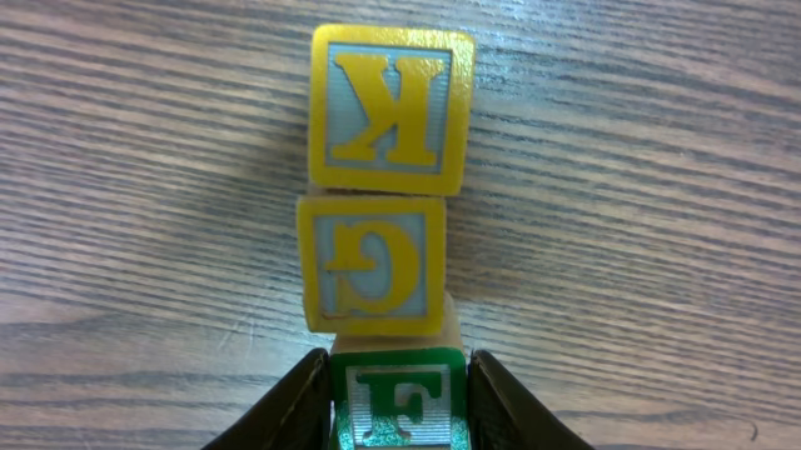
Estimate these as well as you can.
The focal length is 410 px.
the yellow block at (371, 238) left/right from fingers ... left 0.2 inches
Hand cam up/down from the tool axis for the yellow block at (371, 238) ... up
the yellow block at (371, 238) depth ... 3.2 inches
